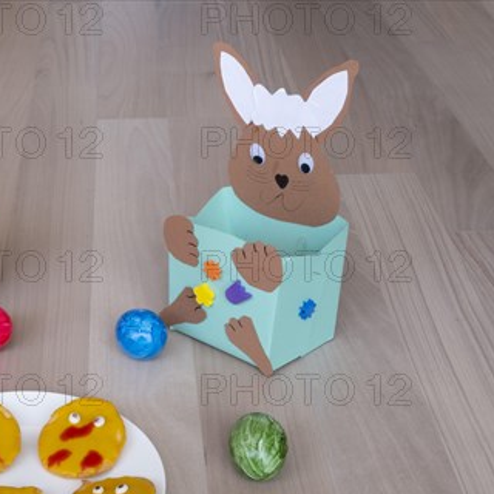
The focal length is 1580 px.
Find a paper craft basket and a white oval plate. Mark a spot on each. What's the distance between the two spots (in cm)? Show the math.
Paper craft basket: at (274, 309), depth ~ 139.9 cm
White oval plate: at (20, 473), depth ~ 133.5 cm
Difference across the image ~ 26.2 cm
Depth difference = 139.9 - 133.5 = 6.4 cm
Distance = sqrt(difference across the image**2 + depth difference**2) = sqrt(26.2**2 + 6.4**2) = 27.0 cm
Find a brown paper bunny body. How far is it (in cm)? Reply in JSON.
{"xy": [266, 192], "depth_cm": 143.6}
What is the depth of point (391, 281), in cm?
157.9
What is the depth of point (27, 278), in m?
1.620
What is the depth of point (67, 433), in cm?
134.9
